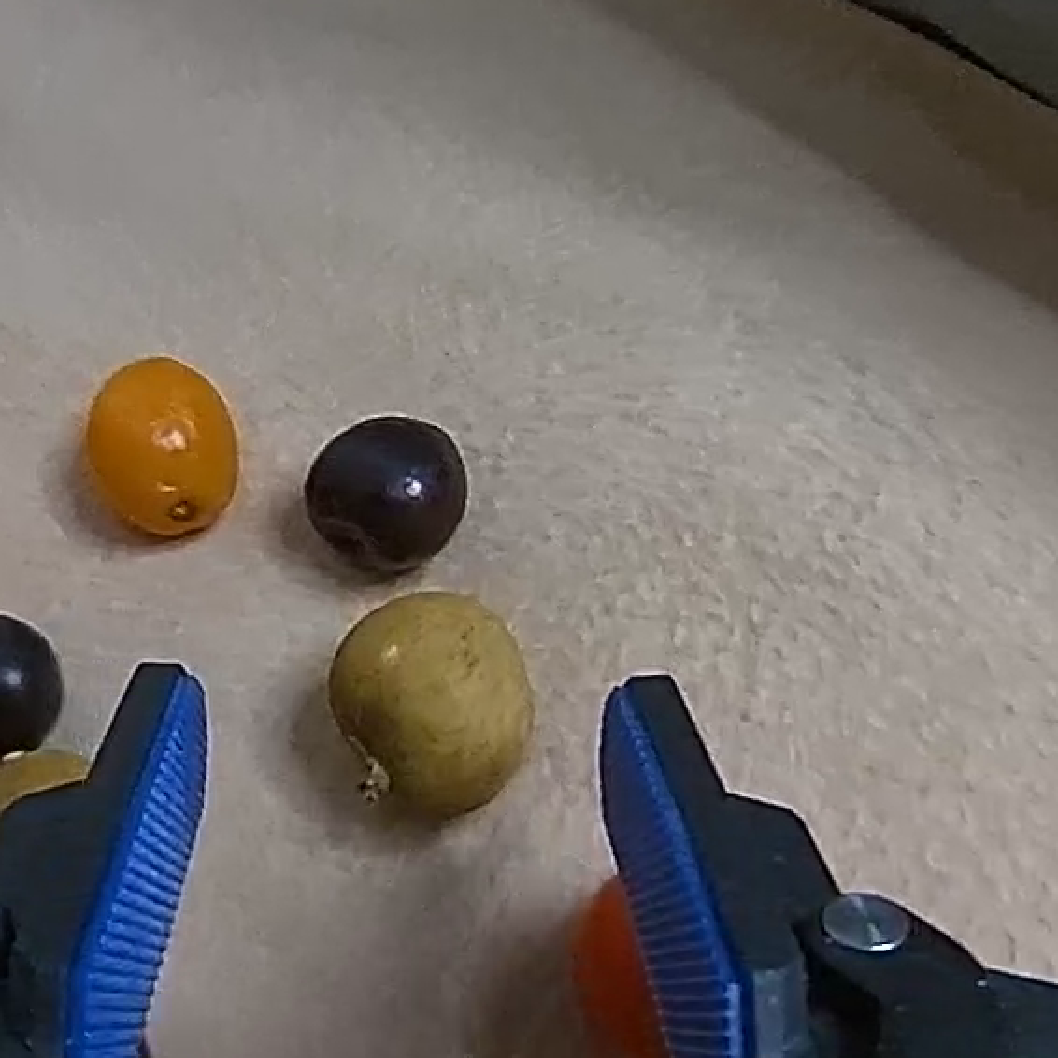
How wide is the small orange tomato at (157, 440), for grasping purposes? Give it in millimeters. Number only.
Answer:
24
